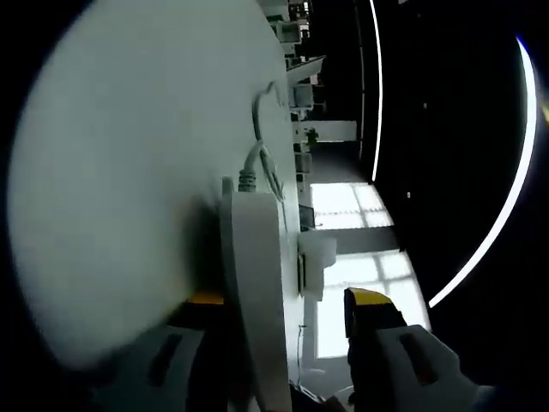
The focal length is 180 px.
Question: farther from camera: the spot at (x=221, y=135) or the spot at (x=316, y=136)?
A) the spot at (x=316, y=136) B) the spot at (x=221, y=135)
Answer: A

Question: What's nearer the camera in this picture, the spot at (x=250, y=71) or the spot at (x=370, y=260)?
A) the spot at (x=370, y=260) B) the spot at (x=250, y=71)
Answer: B

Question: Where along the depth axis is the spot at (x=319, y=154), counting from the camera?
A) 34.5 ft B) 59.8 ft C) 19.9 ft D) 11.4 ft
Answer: C

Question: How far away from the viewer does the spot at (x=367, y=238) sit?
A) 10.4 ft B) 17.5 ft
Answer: A

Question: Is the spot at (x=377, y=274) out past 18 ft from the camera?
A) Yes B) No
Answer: B

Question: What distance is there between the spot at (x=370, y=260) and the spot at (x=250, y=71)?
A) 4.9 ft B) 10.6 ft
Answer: B

